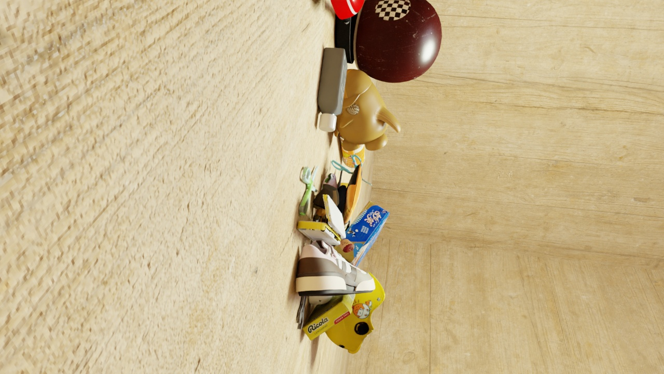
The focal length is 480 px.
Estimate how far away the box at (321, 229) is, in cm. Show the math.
Opposite edges: (331, 198), (299, 232)
Physical span ≈ 10.0 cm
Apparent span = √((331 - 299)² + (232 - 198)²) = 47 px
Distance from the camera = focal length · physical span / apparent span = 480 · 10.0 / 47 = 102.1 cm
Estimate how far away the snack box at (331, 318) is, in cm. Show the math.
Opposite edges: (303, 331), (354, 295)
Physical span ≈ 15.7 cm
Apparent span = √((354 - 303)² + (331 - 295)²) = 62 px
Distance from the camera = focal length · physical span / apparent span = 480 · 15.7 / 62 = 121.5 cm
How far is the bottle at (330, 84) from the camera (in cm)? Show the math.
Opposite edges: (336, 47), (326, 131)
Physical span ≈ 18.7 cm
Apparent span = √((336 - 326)² + (131 - 47)²) = 85 px
Distance from the camera = focal length · physical span / apparent span = 480 · 18.7 / 85 = 105.6 cm
